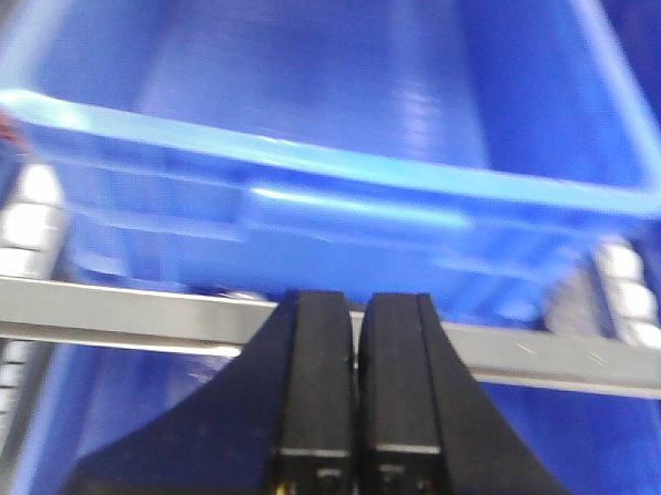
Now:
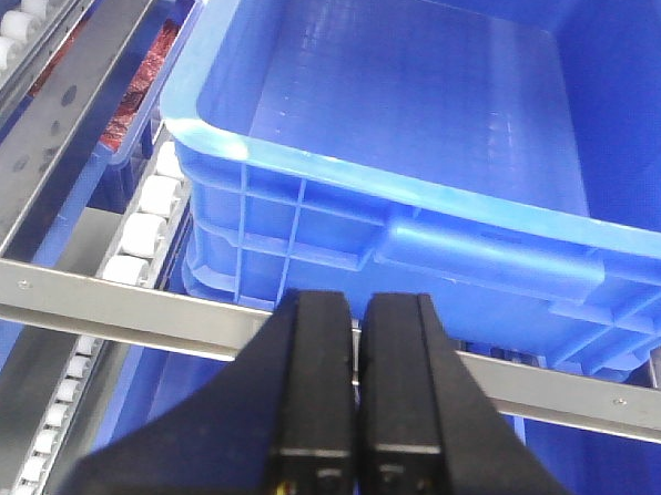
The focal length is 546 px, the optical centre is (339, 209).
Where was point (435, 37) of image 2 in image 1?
[335, 7]
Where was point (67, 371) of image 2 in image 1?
out of view
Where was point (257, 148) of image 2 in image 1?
[102, 117]
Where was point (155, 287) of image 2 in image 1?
[48, 278]
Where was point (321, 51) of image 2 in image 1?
[216, 26]
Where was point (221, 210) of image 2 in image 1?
[84, 189]
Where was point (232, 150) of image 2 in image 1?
[71, 119]
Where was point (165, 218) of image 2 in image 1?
[55, 207]
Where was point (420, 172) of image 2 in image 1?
[322, 142]
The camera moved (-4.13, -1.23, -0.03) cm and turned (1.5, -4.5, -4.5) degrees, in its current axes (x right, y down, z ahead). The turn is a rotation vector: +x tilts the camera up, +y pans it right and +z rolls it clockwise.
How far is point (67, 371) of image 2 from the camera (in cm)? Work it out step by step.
In image 1: out of view, so can't triangulate
Estimated depth: about 84.9 cm
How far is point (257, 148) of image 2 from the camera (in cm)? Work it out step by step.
In image 1: (102, 117)
Lens distortion: small
With the camera's turn undone = (102, 117) rotated by (-1.5, 4.5, 4.5) degrees = (159, 118)
Parallax in x = 159 - 257 = -98 px
Pixels from centre = 159 - 339 = -180 px
Depth = (focal length * move right - pixels from centre * move ahead) / parallax = (546 * (-4.13) - (-180) * (-0.03)) / (-98) = (-2254.98 - 5.4) / (-98) = -2260.38 / (-98) = 23.1 cm
